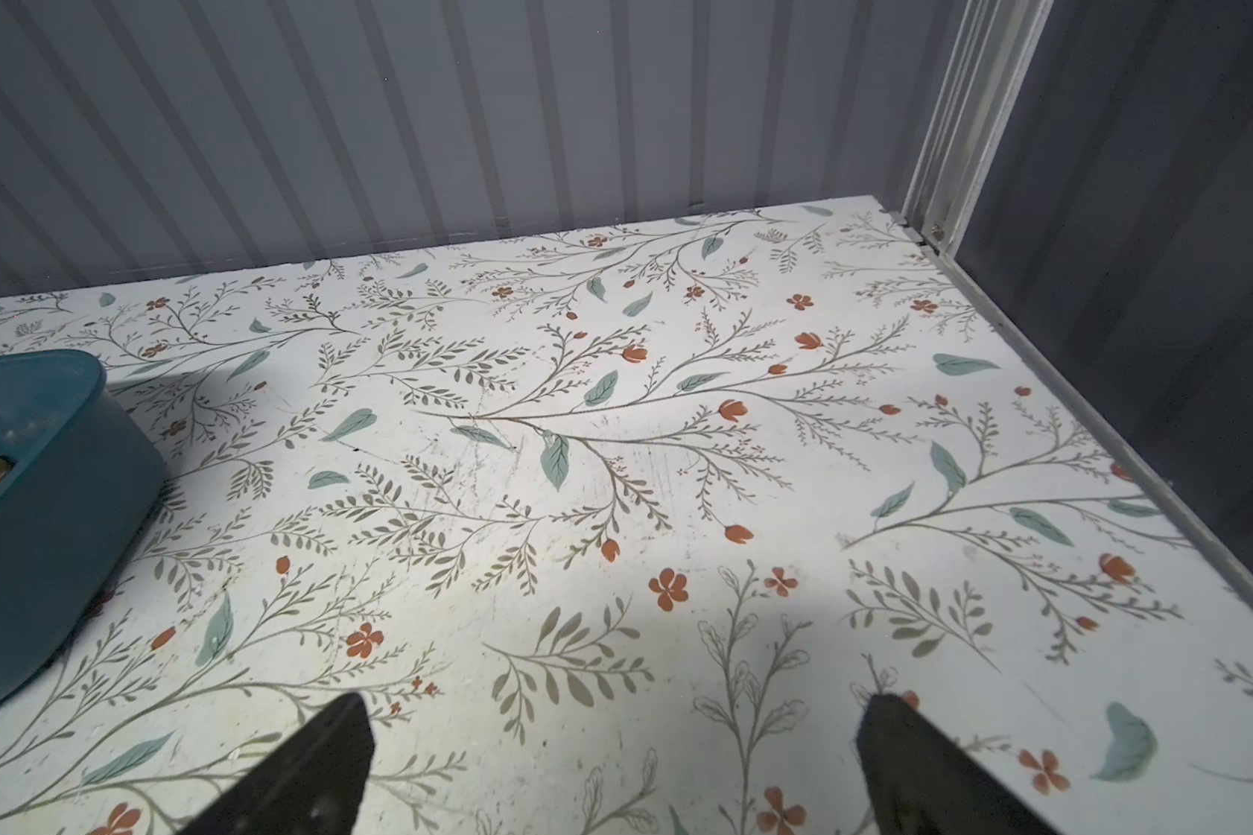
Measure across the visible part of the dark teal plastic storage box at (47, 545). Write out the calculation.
Physical span ≈ 13.9 cm
Edge pixels: (47, 351), (47, 659)
Span in the image = 659 − 351 = 308 px
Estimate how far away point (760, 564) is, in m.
0.21
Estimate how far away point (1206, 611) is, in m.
0.19
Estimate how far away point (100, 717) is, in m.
0.20
